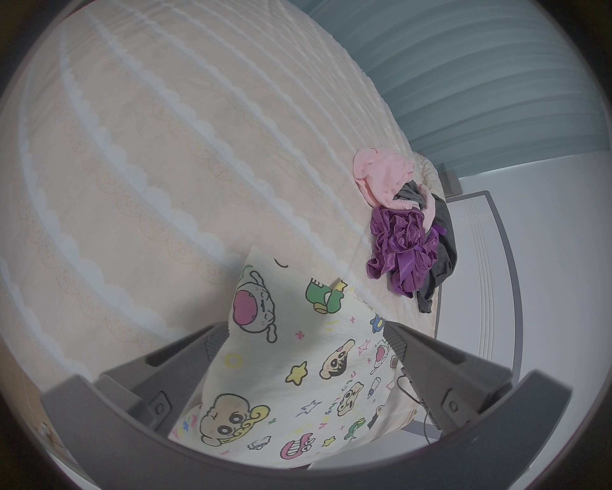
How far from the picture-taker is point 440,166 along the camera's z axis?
1.149 metres

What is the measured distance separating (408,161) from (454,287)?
79.6cm

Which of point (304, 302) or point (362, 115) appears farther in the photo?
point (362, 115)

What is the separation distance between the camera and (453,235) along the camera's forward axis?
0.431 metres

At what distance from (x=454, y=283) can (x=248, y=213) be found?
1043 millimetres

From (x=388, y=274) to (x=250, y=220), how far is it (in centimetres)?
30.1

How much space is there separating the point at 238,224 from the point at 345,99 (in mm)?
449

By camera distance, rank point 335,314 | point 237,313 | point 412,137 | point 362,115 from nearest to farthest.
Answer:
1. point 237,313
2. point 335,314
3. point 362,115
4. point 412,137

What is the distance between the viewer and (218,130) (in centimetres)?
13.6

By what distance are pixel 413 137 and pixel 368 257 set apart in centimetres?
140.0

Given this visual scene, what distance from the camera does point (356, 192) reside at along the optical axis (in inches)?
11.12

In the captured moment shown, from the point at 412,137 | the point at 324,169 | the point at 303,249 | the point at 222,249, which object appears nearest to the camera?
the point at 222,249

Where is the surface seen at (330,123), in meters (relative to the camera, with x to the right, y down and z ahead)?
(0.048, -0.230, 0.269)

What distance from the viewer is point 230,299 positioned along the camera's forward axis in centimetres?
13.2

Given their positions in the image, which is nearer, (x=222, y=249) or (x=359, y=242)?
(x=222, y=249)

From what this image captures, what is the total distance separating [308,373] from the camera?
13.0 centimetres

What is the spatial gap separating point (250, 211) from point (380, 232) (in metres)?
0.237

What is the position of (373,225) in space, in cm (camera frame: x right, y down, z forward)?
(13.0, -3.8, 30.0)

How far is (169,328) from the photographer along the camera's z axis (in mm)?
94

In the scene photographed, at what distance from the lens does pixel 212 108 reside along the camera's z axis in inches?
5.16

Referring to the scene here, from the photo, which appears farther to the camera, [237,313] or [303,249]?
[303,249]

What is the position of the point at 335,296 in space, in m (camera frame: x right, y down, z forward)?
(0.032, 0.054, 0.168)

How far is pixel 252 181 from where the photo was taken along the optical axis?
15.7 cm
